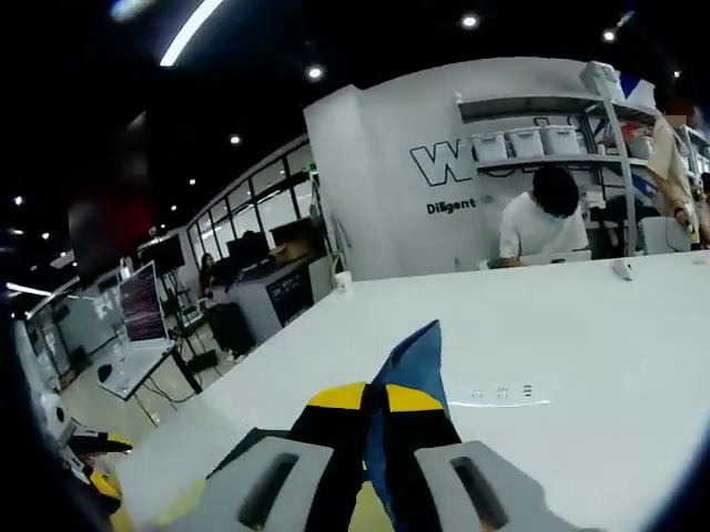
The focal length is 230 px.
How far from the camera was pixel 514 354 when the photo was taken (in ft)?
1.213

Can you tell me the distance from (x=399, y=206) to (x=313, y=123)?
147.6 cm

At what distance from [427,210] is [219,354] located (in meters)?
2.917

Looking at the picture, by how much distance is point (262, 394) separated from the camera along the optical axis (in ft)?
1.447

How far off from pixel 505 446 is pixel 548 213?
2.943ft

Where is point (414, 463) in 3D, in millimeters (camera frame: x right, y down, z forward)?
(14, 56, 53)

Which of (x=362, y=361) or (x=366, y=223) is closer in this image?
(x=362, y=361)

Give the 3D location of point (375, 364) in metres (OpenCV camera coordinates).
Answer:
(0.017, 0.187, 0.477)

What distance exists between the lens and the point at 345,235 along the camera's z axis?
8.585ft

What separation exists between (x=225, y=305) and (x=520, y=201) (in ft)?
8.837

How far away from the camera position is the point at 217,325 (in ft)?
6.870

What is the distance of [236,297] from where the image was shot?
2199 mm

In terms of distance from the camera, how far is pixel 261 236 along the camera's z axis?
2.801 m

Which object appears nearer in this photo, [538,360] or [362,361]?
[538,360]

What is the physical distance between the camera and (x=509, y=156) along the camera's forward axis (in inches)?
58.78

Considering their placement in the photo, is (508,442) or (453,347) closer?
(508,442)

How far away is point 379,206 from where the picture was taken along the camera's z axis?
2.416 metres

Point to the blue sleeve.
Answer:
[411, 355]
